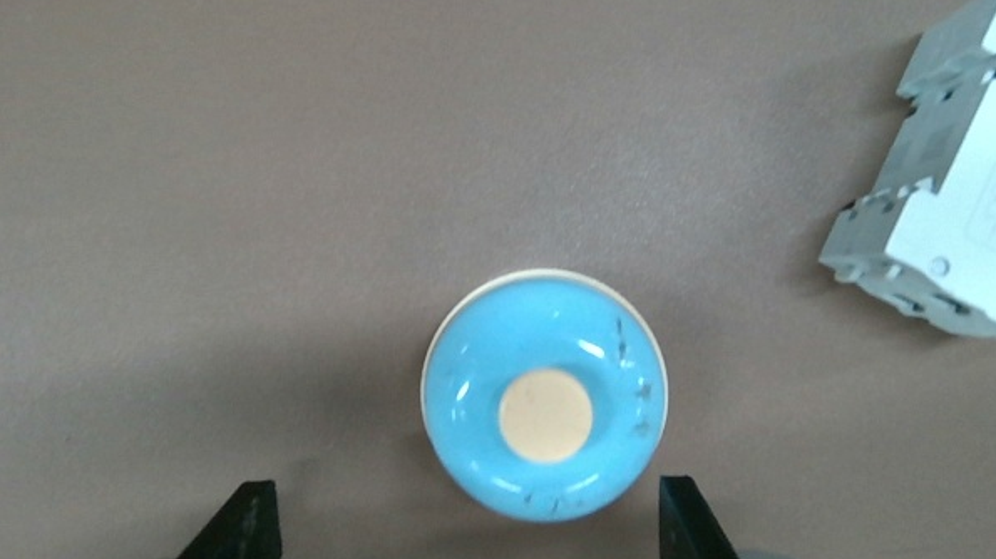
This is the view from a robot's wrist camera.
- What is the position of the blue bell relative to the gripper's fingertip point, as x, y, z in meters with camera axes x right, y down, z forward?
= (0.017, -0.025, -0.024)
